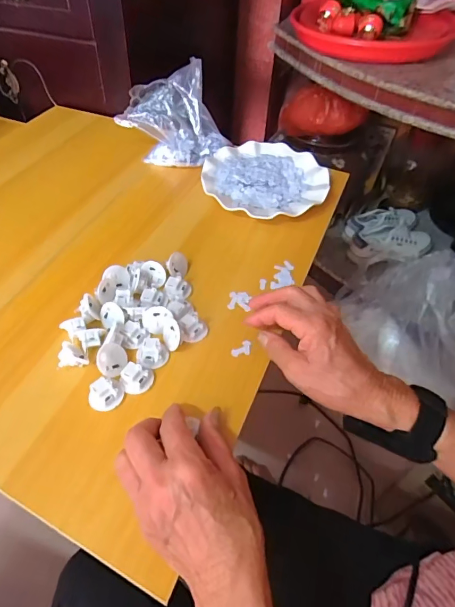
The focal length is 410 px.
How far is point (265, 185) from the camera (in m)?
0.61
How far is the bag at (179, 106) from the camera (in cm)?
66.9
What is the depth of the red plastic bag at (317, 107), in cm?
105.7
